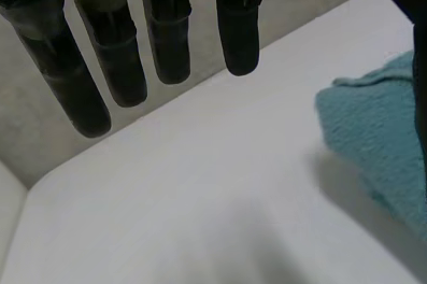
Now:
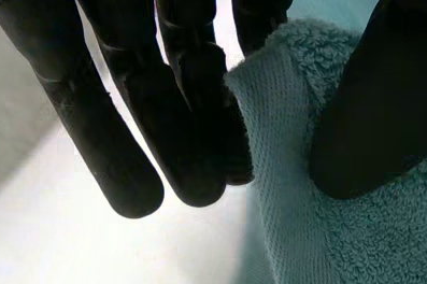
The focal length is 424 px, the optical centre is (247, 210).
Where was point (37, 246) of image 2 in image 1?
[142, 190]
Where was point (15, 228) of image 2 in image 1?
[125, 169]
